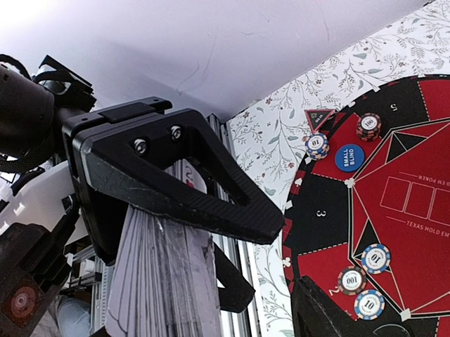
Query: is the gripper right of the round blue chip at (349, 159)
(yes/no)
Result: no
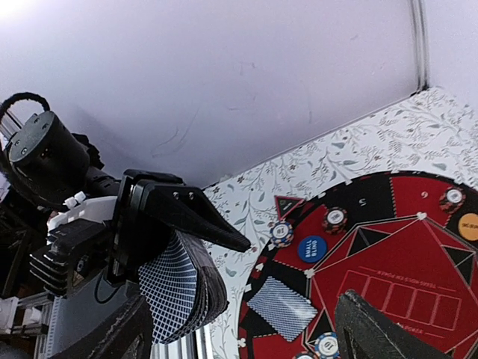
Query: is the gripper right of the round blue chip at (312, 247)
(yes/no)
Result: no
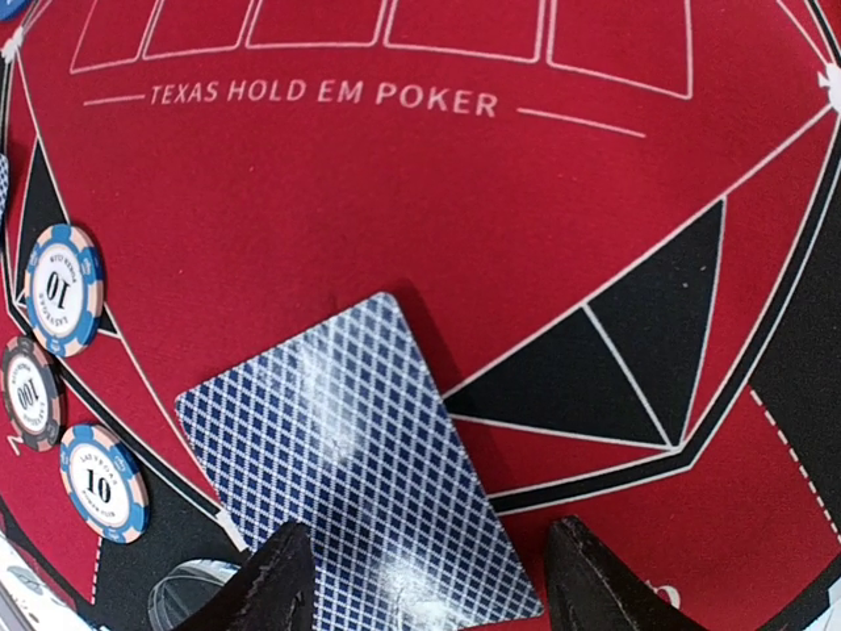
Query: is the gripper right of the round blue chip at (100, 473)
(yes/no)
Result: yes
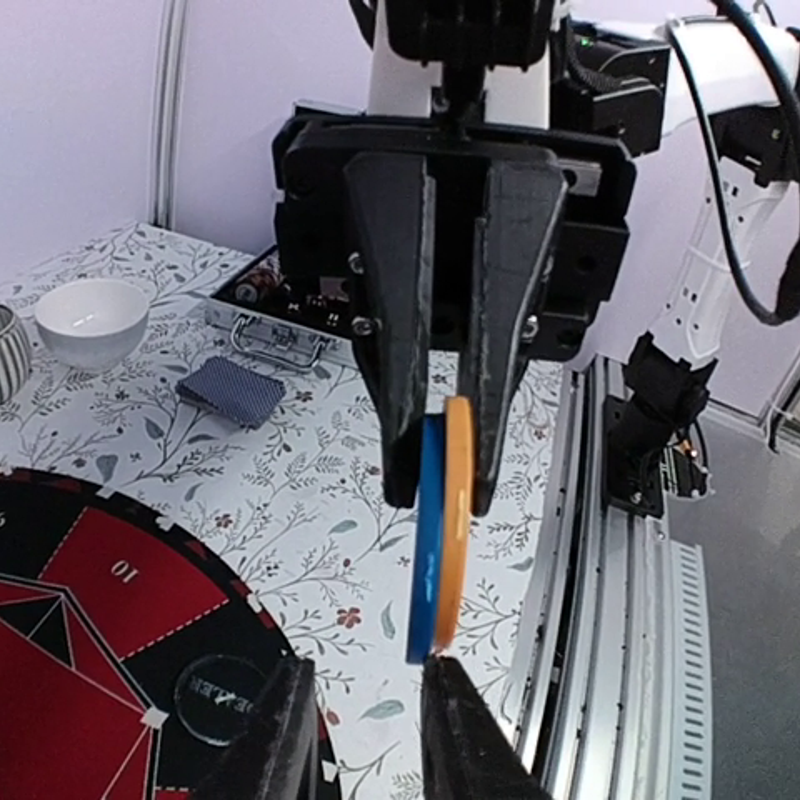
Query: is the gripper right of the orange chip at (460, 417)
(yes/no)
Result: no
